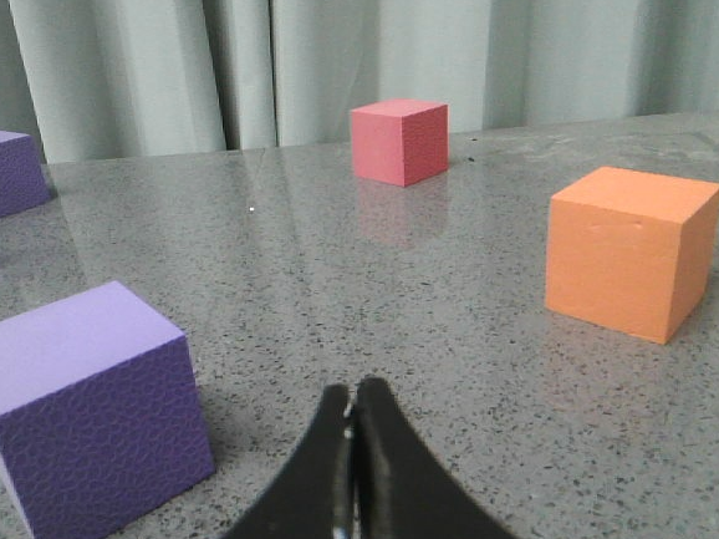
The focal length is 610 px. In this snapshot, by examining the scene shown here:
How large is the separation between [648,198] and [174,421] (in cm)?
22.8

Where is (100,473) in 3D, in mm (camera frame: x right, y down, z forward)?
(-84, 66, 199)

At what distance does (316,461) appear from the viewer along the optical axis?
8.5 centimetres

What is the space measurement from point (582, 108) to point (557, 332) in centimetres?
47.9

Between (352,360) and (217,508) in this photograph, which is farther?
(352,360)

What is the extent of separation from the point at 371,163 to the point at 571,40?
30.2 cm

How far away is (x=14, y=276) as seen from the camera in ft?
1.33

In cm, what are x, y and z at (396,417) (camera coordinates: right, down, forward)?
(0.6, 2.3, 9.7)

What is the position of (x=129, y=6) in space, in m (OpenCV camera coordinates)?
(-0.232, -0.265, 0.617)

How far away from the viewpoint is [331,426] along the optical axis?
94 mm

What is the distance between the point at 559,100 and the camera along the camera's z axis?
2.306 feet

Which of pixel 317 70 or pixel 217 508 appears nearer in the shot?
pixel 217 508

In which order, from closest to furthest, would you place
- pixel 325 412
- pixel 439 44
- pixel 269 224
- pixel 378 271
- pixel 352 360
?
pixel 325 412
pixel 352 360
pixel 378 271
pixel 269 224
pixel 439 44

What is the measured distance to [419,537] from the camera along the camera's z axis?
0.07 meters

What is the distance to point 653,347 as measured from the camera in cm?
28.6

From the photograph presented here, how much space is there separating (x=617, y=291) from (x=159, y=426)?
0.692 feet

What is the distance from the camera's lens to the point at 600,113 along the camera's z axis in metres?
0.70

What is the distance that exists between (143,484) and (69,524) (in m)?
0.03

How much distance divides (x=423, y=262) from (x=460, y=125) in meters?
0.35

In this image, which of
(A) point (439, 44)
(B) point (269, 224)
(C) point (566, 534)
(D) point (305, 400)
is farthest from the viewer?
(A) point (439, 44)

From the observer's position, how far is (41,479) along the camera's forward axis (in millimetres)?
186

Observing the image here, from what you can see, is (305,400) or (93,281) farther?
(93,281)

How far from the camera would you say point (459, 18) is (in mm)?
640
